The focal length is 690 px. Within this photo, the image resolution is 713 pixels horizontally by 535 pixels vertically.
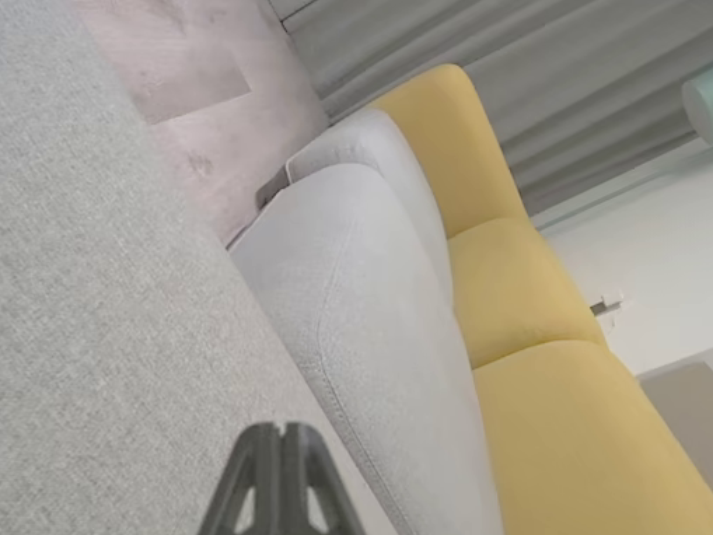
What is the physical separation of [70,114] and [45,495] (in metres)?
0.18

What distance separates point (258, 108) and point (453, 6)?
1.58m

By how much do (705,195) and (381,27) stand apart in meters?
1.63

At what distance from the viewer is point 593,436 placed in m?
1.30

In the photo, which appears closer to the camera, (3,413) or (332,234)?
(3,413)

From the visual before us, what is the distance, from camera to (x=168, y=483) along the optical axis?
0.725 feet

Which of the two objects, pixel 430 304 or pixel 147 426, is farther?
pixel 430 304

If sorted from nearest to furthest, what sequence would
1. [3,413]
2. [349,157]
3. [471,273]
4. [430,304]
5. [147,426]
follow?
1. [3,413]
2. [147,426]
3. [430,304]
4. [349,157]
5. [471,273]

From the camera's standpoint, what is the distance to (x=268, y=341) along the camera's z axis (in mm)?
397

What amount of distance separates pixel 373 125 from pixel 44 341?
1986mm

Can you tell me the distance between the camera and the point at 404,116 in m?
2.85

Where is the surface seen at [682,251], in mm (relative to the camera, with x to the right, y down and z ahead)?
(1128, -44, 2570)

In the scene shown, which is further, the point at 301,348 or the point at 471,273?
the point at 471,273

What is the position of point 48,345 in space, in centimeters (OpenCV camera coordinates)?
(-9.4, 2.3, 20.0)

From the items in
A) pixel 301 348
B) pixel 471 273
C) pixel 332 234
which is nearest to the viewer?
pixel 301 348

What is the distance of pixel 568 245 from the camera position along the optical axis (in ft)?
10.30

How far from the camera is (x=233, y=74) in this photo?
2.18m

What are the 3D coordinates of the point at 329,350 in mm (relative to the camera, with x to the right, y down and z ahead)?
(-26, 79, 656)

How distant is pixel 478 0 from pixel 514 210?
1161 mm

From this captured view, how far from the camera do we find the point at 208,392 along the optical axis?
0.923ft

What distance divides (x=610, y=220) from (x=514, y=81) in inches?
33.90

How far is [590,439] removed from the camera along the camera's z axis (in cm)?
129.7

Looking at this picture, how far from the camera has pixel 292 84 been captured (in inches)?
117.94
